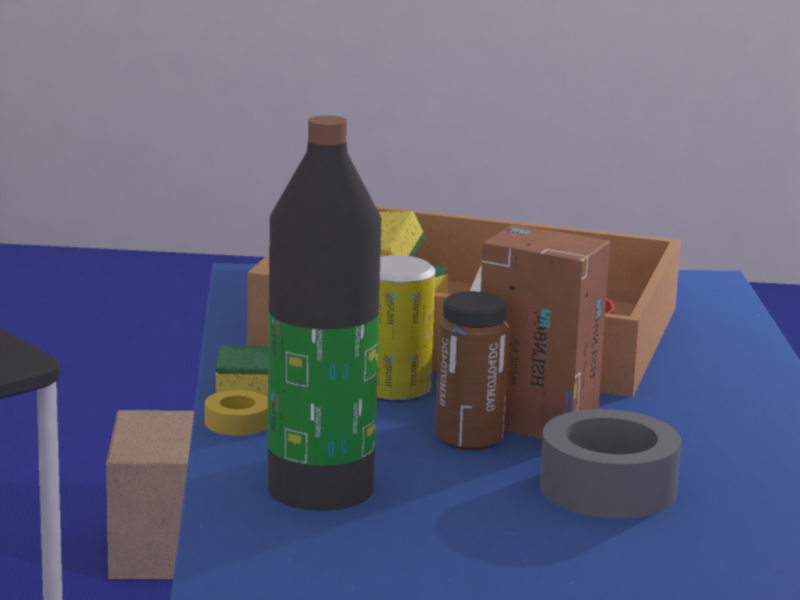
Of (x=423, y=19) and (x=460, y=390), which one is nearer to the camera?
(x=460, y=390)

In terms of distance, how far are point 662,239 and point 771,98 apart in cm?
266.0

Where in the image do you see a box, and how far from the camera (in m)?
[549, 321], 1.717 m

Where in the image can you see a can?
[405, 328]

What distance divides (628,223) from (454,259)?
266.7 centimetres

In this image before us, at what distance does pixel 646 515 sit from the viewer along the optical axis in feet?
5.294

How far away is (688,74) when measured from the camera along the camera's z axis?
4.624m

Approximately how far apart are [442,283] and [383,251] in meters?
0.113

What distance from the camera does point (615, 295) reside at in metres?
2.096

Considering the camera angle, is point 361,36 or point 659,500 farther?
point 361,36

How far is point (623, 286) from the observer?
2.090 metres

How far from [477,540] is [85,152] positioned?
3372mm

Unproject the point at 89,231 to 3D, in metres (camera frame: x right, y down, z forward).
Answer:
(-0.754, -0.166, 4.856)

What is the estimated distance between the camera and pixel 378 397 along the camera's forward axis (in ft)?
5.978

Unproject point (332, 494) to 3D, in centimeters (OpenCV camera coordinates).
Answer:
(-5.4, 15.6, 160.1)

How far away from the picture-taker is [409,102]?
184.77 inches

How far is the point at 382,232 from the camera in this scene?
2.014 m

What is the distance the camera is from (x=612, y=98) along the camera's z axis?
465.6 cm

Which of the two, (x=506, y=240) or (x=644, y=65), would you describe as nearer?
(x=506, y=240)
